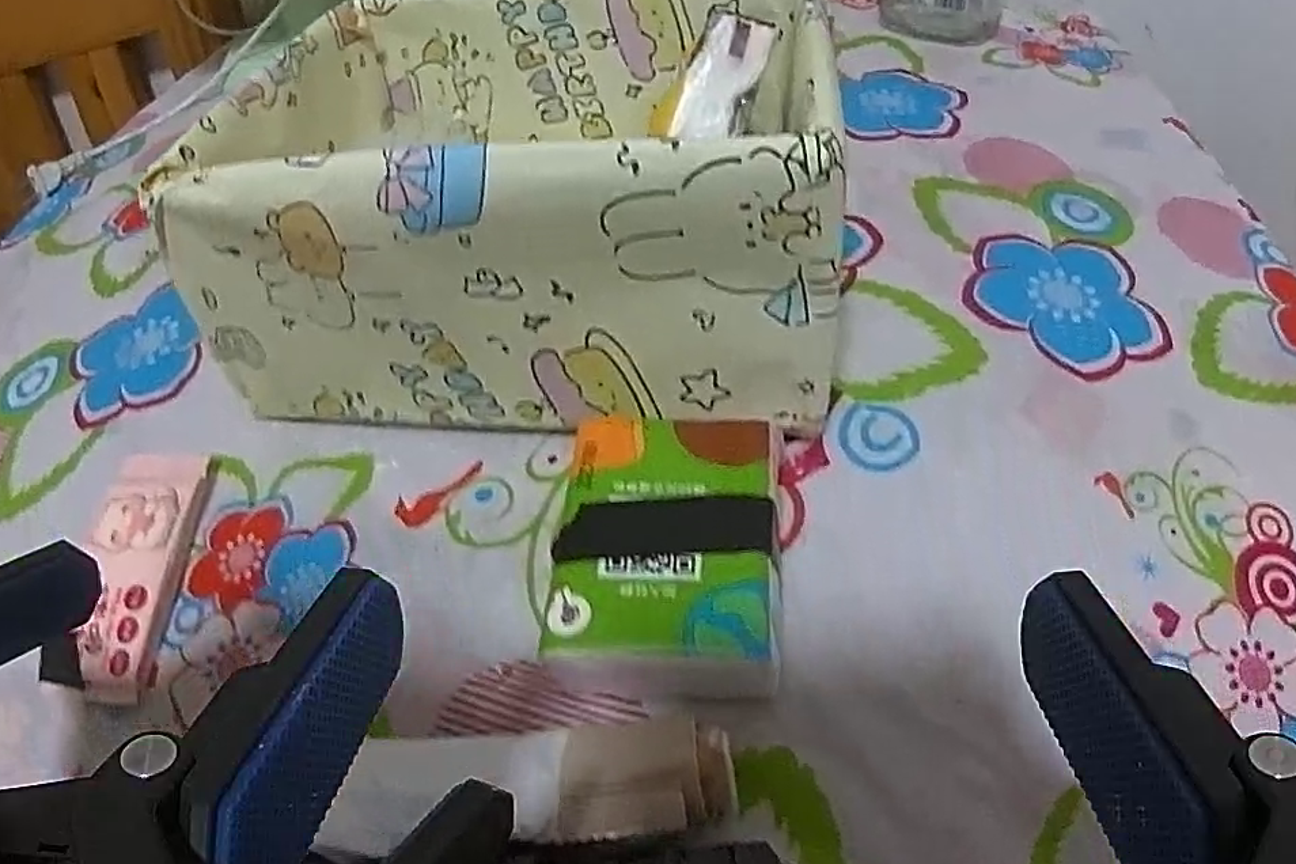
**Question:** How wide does the hand have to open to take the green tissue pack located at (666, 526)?
**Answer:** ~52 millimetres

**Question:** What's the distance from my viewpoint to the pale yellow fabric box located at (425, 220)?
**Answer:** ~191 millimetres

**Question:** what depth is the green tissue pack located at (666, 526) at
**Answer:** ~195 millimetres

